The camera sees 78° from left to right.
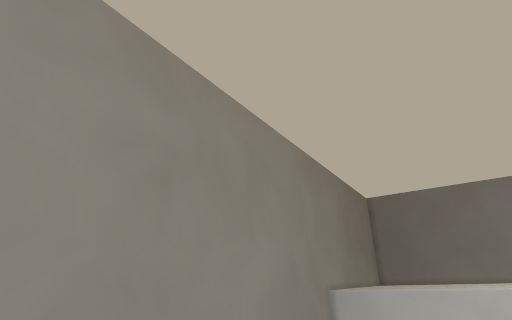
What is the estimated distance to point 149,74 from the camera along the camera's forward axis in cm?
92.0

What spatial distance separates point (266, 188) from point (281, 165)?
0.708 ft

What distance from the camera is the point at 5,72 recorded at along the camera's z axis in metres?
0.601

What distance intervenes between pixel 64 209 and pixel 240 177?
0.659 metres

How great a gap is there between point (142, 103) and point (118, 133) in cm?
12.9

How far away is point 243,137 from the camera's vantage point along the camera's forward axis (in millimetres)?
1292

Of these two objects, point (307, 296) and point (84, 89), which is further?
point (307, 296)

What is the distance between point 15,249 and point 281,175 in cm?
110.7

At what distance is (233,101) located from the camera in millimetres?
1287

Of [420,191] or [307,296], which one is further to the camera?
[420,191]

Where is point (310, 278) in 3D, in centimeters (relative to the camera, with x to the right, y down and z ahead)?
(26.5, 57.7, 153.6)

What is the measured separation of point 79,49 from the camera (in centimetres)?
74.5

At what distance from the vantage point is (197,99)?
1.087m

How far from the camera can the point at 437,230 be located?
2.531 m

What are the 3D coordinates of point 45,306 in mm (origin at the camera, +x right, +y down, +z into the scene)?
(-382, 266, 573)

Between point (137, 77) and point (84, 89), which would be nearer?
point (84, 89)

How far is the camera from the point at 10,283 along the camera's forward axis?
21.13 inches

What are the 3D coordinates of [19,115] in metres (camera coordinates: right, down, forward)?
(-0.453, -0.085, 0.605)

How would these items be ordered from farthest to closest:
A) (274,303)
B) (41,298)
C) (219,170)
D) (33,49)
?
(274,303)
(219,170)
(33,49)
(41,298)

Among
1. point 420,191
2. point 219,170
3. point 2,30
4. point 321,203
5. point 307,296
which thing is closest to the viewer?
point 2,30

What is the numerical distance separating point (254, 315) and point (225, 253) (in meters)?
0.258

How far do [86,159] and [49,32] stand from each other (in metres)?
0.289

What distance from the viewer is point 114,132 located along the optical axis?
776 millimetres
